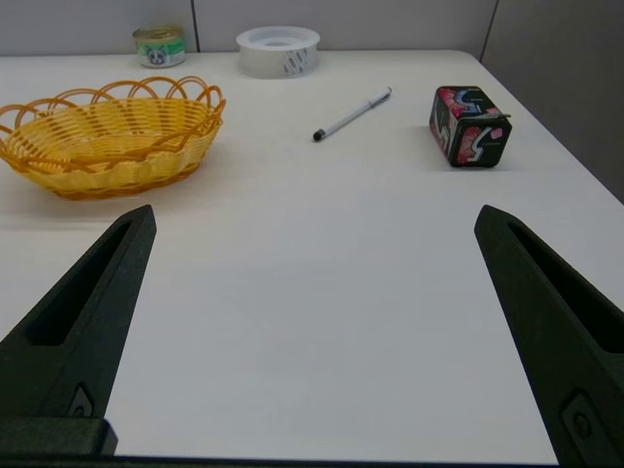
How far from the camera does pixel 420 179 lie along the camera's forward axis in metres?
0.36

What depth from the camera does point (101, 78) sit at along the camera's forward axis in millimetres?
521

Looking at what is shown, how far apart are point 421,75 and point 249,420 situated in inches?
19.05

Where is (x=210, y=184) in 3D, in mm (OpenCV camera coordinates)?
(-84, -40, 339)

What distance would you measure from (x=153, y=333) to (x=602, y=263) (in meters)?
0.28

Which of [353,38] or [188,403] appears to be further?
[353,38]

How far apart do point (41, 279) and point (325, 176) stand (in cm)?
22.4

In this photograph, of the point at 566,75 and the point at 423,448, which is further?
the point at 566,75

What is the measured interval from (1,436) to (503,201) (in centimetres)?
34.4

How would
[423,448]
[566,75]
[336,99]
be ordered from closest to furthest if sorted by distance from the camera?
[423,448]
[336,99]
[566,75]

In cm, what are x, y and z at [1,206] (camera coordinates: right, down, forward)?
(-24.2, -2.2, 30.6)

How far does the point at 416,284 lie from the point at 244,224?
4.92 inches

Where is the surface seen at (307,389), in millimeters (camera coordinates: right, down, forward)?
(-2, 76, 205)

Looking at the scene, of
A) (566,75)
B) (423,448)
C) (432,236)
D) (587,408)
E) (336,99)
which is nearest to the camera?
(587,408)

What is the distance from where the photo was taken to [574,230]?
1.027 feet

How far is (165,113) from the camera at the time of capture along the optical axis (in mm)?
381

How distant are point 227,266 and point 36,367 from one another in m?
0.20

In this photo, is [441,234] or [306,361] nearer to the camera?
[306,361]

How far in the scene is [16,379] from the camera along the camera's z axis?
0.07m

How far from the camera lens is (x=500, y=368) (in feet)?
0.72

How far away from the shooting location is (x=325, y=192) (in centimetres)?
33.7

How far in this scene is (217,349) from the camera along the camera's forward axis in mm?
219

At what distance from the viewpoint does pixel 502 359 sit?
0.23 metres
